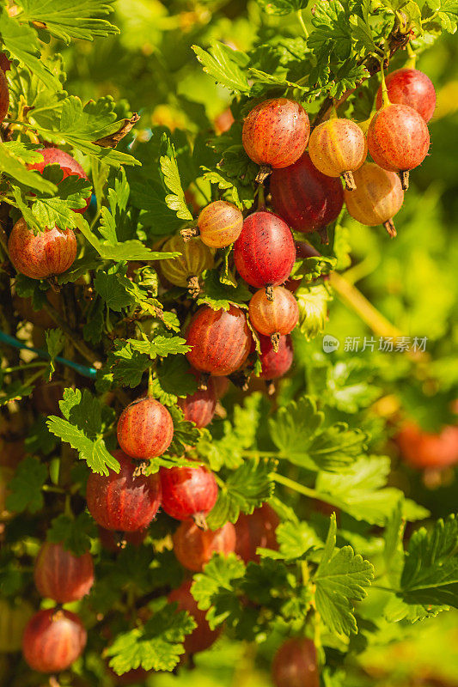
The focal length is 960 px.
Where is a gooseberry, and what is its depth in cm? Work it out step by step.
Position in the image: (398, 139)
Edges: (393, 105), (406, 188)
Apparent span = sqrt((406 - 393)^2 + (188 - 105)^2) = 84 px
True span: about 2.3 cm
Depth = focal length * true span / apparent span = 960 * 2.3 / 84 = 26.3 cm
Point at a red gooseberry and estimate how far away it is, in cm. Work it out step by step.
Position in the image: (306, 196)
Edges: (274, 170), (334, 219)
Apparent span = sqrt((334 - 274)^2 + (219 - 170)^2) = 77 px
True span: about 2.2 cm
Depth = focal length * true span / apparent span = 960 * 2.2 / 77 = 27.4 cm
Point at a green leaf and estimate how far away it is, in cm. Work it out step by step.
Position in the image: (340, 584)
Edges: (334, 514), (340, 634)
Apparent span = sqrt((340 - 334)^2 + (634 - 514)^2) = 120 px
True span: about 3.5 cm
Depth = focal length * true span / apparent span = 960 * 3.5 / 120 = 28.0 cm
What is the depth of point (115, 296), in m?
0.258
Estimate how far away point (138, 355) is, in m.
0.260
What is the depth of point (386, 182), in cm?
27.8
